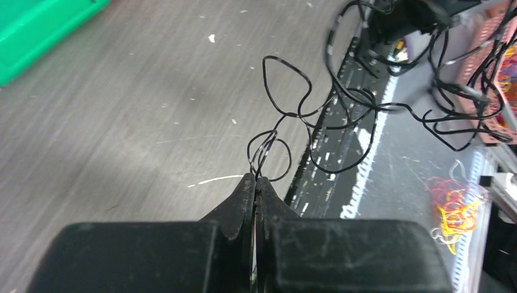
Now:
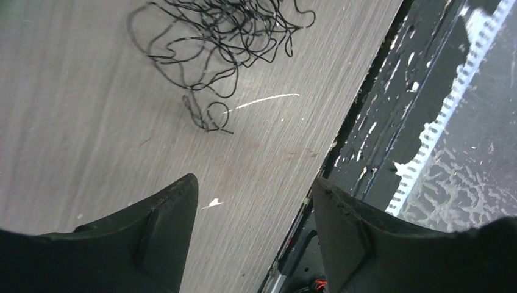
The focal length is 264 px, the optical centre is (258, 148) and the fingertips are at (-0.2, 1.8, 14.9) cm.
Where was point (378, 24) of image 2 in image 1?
[304, 131]
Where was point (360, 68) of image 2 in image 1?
[293, 159]
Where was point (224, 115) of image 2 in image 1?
[187, 189]
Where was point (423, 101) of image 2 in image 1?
[339, 188]
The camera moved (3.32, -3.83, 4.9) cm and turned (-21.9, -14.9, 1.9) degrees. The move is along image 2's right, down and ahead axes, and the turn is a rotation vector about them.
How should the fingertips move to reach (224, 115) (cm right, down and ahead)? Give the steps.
In image 1: (187, 189)
Lens distortion: small
Without the rotation = (187, 189) rotated by (21.9, 14.9, -1.9) degrees = (257, 88)
Parallax in x = 257 - 224 = 33 px
Pixels from centre = 257 - 258 = -1 px
Depth = (focal length * move right - pixels from centre * move ahead) / parallax = (264 * 3.32 - (-1) * 4.9) / 33 = (876.48 - (-4.9)) / 33 = 881.38 / 33 = 26.7 cm
Right of the camera = (x - centre x) * depth / focal length = (224 - 258) * 26.7 / 264 = -3.4 cm
Down from the camera = (y - centre y) * depth / focal length = (115 - 148) * 26.7 / 264 = -3.3 cm
Offset = (right, down, depth) - fingertips = (-3.4, -3.3, 26.7) - (-0.2, 1.8, 14.9) = (-3.2, -5.1, 11.8) cm
Between the fingers? no
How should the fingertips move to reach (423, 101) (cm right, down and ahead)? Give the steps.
In image 1: (339, 188)
Lens distortion: small
Without the rotation = (339, 188) rotated by (21.9, 14.9, -1.9) degrees = (426, 79)
Parallax in y = 79 - 101 = -22 px
Pixels from centre = 79 - 148 = -69 px
Depth = (focal length * move down - pixels from centre * move ahead) / parallax = (264 * (-3.83) - (-69) * 4.9) / (-22) = (-1011.12 - (-338.1)) / (-22) = -673.02 / (-22) = 30.6 cm
Right of the camera ~ 19.4 cm
Down from the camera ~ -5.5 cm
Offset = (right, down, depth) - fingertips = (19.4, -5.5, 30.6) - (-0.2, 1.8, 14.9) = (19.6, -7.3, 15.7) cm
Between the fingers? no
